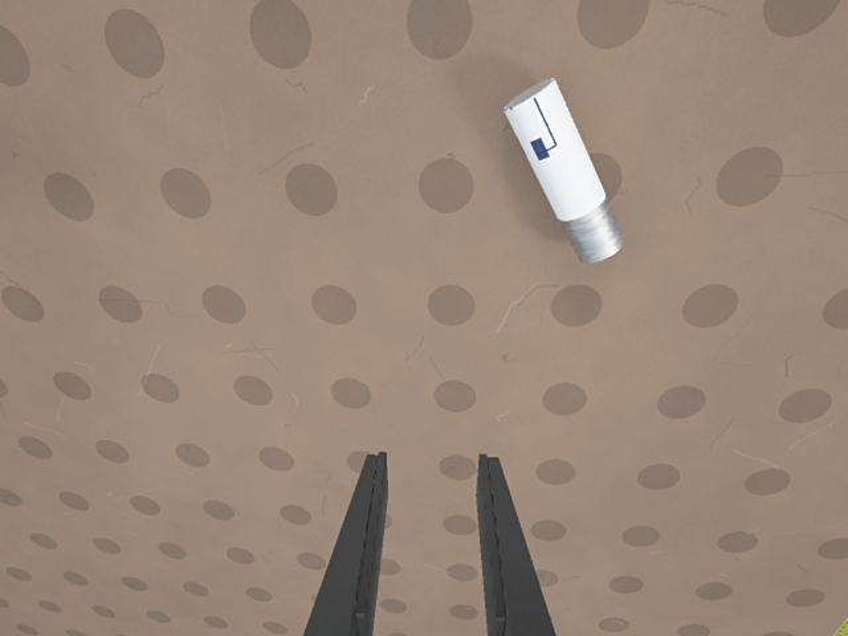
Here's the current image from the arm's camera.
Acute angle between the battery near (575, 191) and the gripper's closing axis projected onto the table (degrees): 58 deg
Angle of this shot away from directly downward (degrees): 34 deg
